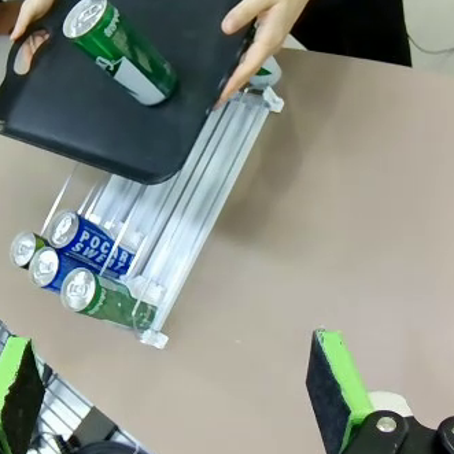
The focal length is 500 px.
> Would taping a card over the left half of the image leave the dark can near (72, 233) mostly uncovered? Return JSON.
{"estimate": "no"}
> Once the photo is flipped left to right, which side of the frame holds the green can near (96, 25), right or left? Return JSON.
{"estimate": "right"}
